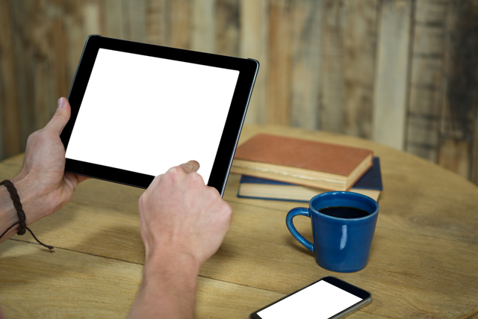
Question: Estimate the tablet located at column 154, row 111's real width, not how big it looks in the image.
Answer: 24 cm.

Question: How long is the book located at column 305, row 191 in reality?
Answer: 21 cm.

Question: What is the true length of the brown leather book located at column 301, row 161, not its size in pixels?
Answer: 20 cm.

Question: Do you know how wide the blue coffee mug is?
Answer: 10 cm.

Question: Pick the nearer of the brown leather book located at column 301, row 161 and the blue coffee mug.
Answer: The blue coffee mug.

